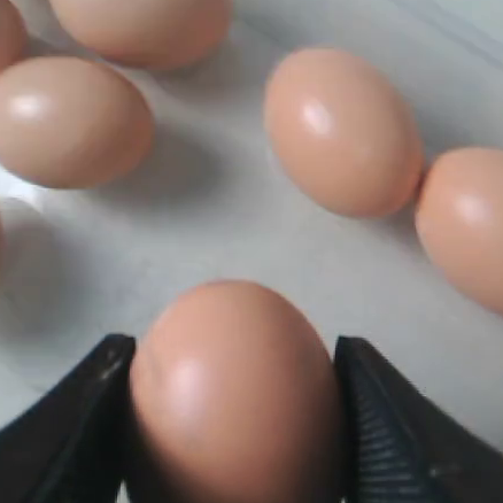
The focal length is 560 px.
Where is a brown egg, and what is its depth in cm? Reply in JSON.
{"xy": [238, 407], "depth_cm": 8.9}
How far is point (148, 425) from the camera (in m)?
0.093
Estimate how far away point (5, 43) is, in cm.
18.3
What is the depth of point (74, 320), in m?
0.204
